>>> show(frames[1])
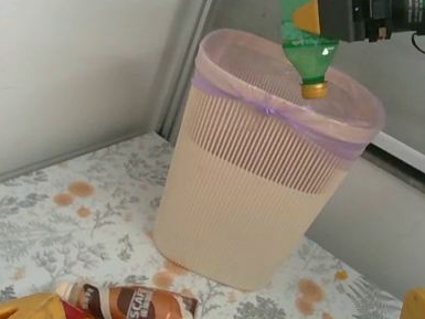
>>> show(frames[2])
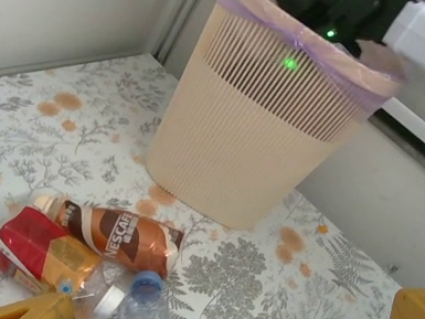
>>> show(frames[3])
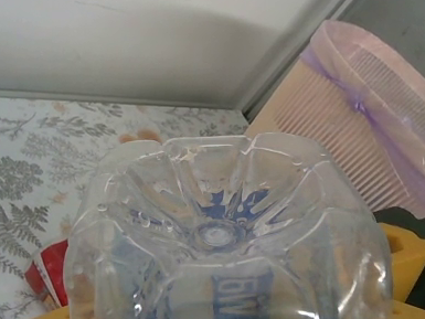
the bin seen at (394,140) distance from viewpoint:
38.1 centimeters.
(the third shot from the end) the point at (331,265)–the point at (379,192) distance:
18.7 centimeters.
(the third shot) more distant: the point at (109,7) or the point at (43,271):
The point at (109,7).
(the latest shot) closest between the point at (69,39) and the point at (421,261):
The point at (421,261).
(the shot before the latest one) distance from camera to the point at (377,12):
44.6 centimeters.
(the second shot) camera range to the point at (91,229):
46.0 centimeters.
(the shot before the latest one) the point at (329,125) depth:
48.9 centimeters.
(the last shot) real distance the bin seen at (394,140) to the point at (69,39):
45.1 centimeters.
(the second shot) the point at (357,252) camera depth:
74.6 centimeters.
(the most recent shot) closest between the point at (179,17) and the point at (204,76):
The point at (179,17).
